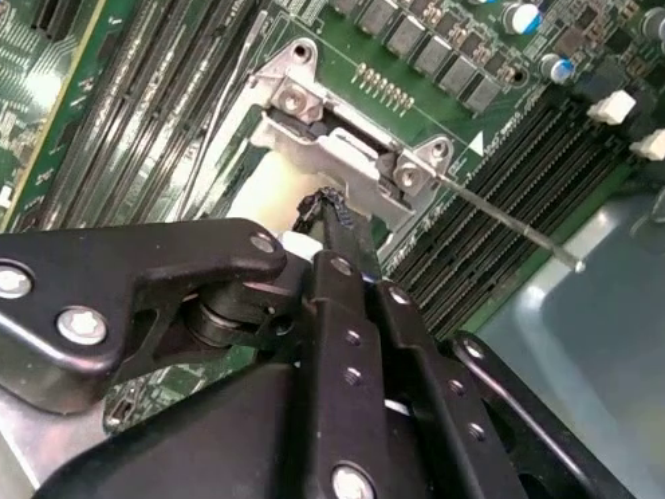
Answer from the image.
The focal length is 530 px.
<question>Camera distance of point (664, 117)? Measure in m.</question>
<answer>0.186 m</answer>
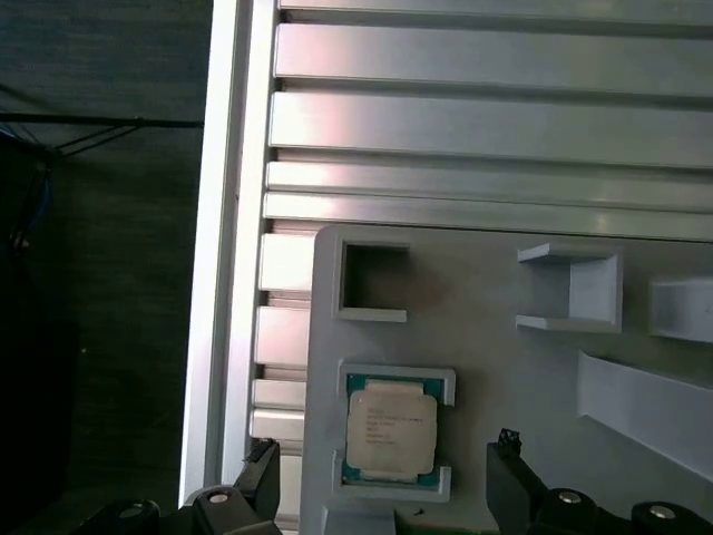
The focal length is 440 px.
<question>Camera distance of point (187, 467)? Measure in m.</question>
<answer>0.240 m</answer>
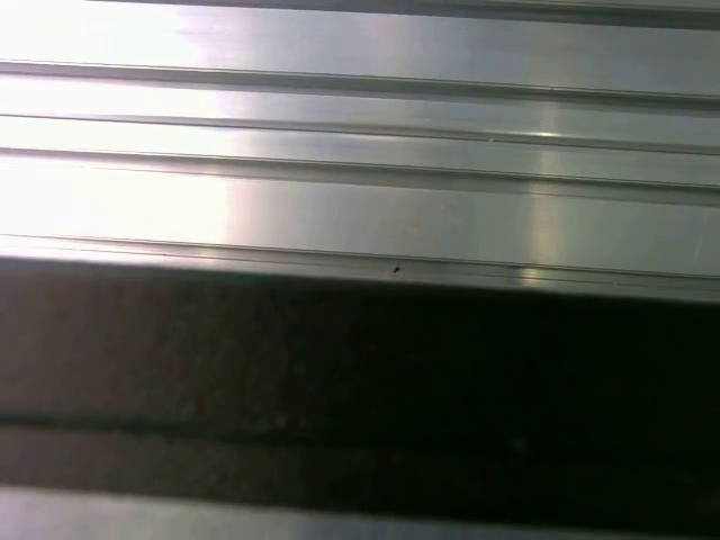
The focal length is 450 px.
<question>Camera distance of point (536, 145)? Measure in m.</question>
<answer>0.198 m</answer>
